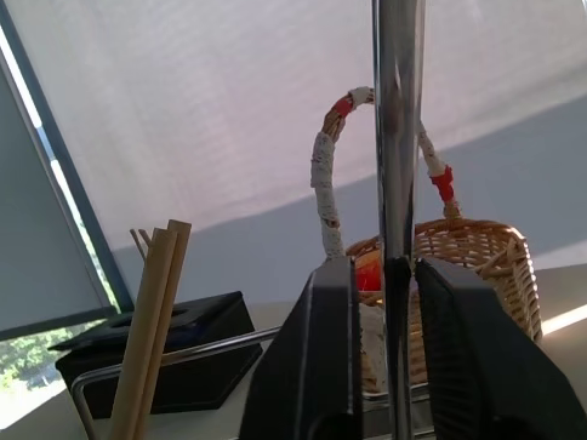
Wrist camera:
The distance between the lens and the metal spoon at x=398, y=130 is 0.09 metres.
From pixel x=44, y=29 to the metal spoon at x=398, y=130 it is 1.11 metres.
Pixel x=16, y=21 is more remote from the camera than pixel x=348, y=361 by 0.95 metres.
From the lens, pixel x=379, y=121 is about 0.09 metres away.
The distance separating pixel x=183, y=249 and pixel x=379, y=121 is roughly 0.11 metres.
